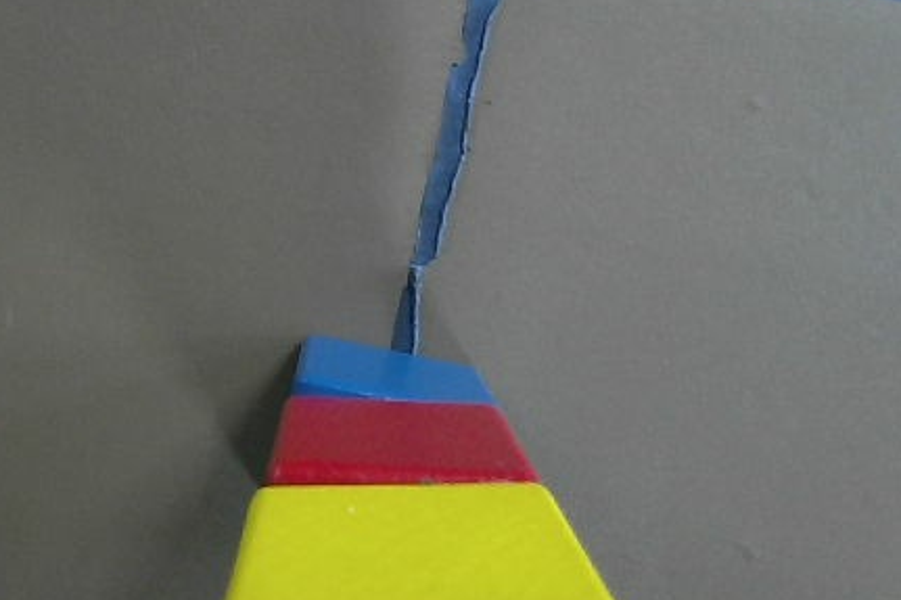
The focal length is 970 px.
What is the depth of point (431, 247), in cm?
27.2
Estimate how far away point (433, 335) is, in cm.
27.3
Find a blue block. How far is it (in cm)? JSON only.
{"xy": [333, 366], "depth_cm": 24.2}
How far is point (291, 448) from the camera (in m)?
0.188
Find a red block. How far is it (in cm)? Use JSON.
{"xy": [333, 440], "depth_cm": 19.4}
